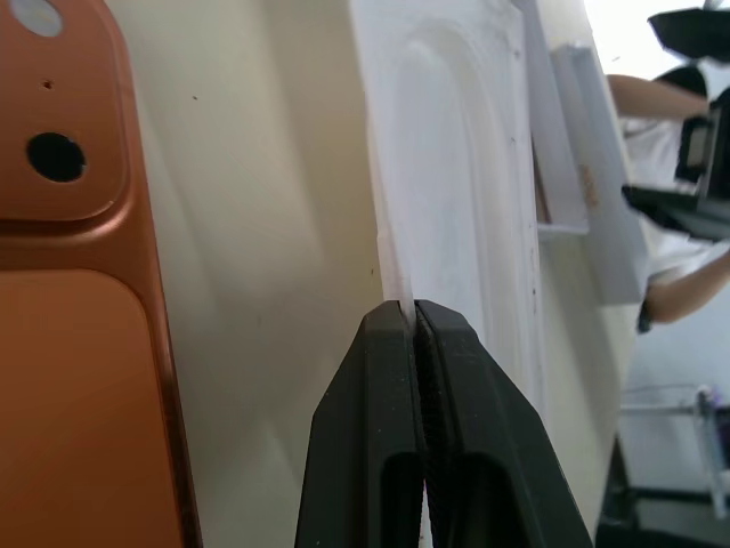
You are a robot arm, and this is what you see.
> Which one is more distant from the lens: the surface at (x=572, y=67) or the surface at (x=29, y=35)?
The surface at (x=572, y=67).
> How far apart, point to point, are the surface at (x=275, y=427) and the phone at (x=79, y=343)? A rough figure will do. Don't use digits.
Four centimetres.
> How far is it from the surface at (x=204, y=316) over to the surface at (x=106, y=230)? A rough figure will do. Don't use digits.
Three centimetres.
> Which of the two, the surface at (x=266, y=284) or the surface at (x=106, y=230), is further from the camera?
The surface at (x=266, y=284).
